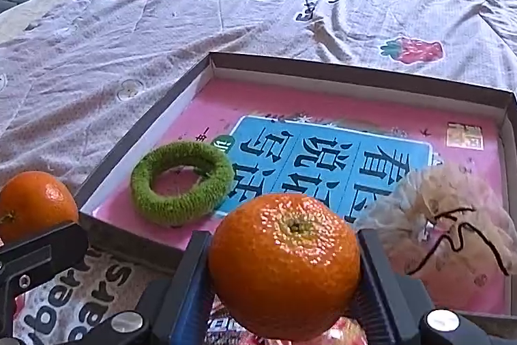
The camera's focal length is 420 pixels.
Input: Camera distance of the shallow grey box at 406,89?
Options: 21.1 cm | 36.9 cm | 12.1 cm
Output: 36.9 cm
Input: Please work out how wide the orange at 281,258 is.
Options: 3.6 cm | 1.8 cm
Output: 3.6 cm
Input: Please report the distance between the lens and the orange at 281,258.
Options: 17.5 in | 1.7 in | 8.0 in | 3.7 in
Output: 3.7 in
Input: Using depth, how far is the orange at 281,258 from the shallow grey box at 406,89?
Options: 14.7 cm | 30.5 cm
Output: 30.5 cm
